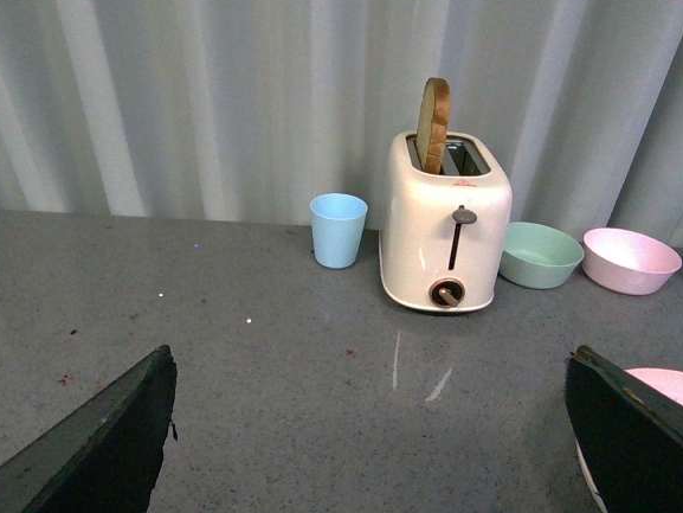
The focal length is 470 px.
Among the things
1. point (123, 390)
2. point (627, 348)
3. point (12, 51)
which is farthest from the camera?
point (12, 51)

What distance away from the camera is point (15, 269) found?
2.014ft

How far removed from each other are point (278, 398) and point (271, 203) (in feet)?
1.284

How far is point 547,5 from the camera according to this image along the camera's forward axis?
59.3 cm

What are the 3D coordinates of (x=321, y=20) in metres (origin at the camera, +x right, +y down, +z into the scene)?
(-0.026, -0.298, 0.599)

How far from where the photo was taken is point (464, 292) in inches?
21.43

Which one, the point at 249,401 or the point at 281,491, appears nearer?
the point at 281,491

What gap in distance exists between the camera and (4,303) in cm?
55.0

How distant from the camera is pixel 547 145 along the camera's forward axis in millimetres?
705

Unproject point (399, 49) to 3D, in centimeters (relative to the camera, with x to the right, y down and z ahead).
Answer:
(7.7, -27.8, 63.8)

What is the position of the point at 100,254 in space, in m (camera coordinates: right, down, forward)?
(-0.346, -0.003, 0.662)

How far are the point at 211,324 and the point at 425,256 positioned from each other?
25.7cm

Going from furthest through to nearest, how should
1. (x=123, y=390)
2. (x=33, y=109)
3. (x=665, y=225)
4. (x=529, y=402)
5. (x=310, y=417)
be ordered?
(x=665, y=225)
(x=33, y=109)
(x=529, y=402)
(x=310, y=417)
(x=123, y=390)

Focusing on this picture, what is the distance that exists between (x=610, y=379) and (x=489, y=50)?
65.7 cm

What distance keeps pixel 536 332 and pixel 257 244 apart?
402 millimetres

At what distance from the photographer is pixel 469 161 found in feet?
2.079

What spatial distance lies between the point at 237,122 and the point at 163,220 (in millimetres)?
208

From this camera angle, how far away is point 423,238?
0.522m

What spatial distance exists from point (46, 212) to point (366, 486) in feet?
2.263

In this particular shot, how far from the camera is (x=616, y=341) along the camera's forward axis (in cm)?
55.5

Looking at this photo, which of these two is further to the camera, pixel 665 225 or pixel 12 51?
pixel 665 225

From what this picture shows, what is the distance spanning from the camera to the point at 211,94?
643 millimetres

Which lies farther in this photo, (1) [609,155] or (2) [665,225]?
(2) [665,225]
